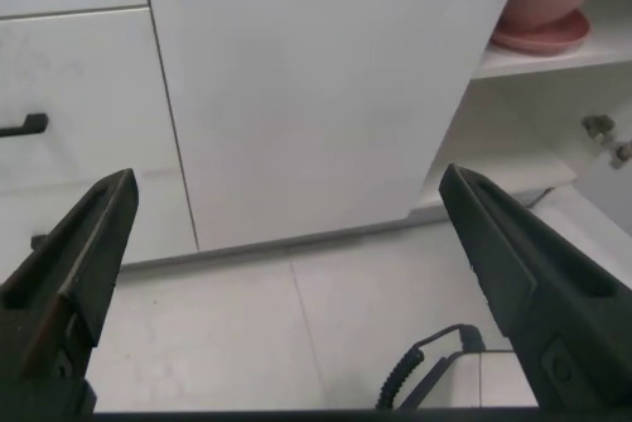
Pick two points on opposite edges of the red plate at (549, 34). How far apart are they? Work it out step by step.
Physical span ≈ 14.2 cm
Edge pixels: (495, 45), (590, 27)
Span in the image = √((590 - 495)² + (45 - 27)²) = 97 px
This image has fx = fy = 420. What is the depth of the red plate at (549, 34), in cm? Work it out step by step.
Depth = focal length · physical span / span in the image = 420 · 14.2 / 97 = 61.5 cm
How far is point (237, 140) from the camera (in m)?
0.550
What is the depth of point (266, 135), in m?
0.556
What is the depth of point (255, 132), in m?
0.545
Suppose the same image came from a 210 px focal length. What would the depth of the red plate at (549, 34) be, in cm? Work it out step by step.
Depth = focal length · physical span / span in the image = 210 · 14.2 / 97 = 30.7 cm
